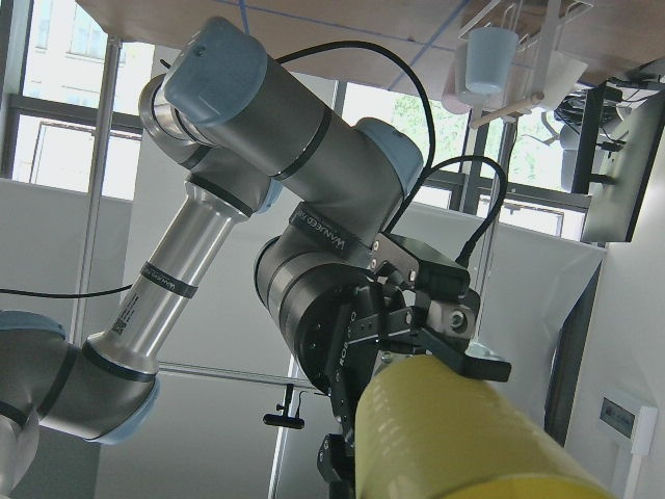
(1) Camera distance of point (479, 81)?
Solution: ~74.5 cm
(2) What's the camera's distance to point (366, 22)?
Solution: ~96.4 cm
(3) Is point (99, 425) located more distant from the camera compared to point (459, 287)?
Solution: yep
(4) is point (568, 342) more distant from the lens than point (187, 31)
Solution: yep
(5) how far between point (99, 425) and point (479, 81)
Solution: ~71.9 cm
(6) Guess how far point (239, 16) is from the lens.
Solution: ~103.8 cm
